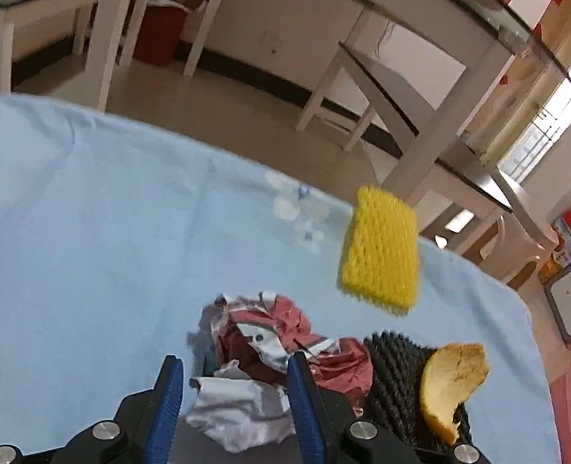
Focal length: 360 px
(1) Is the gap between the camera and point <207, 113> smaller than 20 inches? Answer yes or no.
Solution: no
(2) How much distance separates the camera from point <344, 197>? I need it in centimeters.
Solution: 135.1 centimeters from the camera.
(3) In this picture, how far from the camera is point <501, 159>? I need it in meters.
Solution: Point <501, 159> sits about 2.935 meters away.
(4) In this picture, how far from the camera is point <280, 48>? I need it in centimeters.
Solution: Estimated at 159.7 centimeters.
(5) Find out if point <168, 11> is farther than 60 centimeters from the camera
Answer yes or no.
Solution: yes
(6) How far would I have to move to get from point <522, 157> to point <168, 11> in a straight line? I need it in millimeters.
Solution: approx 3004 millimeters
